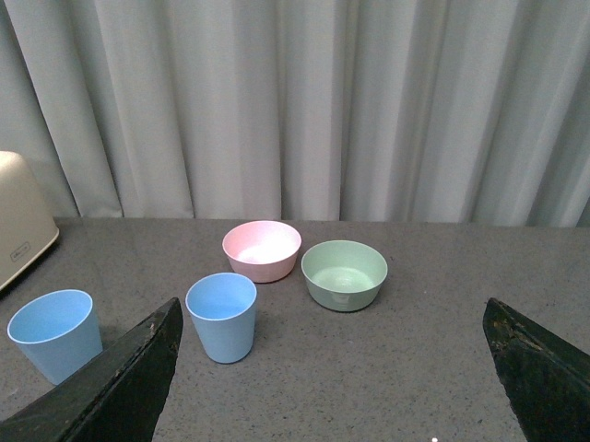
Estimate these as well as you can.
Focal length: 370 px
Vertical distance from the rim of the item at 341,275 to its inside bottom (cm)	4
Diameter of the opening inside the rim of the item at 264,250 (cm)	11
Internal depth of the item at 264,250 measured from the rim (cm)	5
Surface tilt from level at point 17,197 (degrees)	89
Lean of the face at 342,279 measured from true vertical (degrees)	81
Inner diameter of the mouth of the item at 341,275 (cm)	11
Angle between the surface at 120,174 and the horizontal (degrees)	88
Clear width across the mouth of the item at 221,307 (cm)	7
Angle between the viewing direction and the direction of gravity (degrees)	61
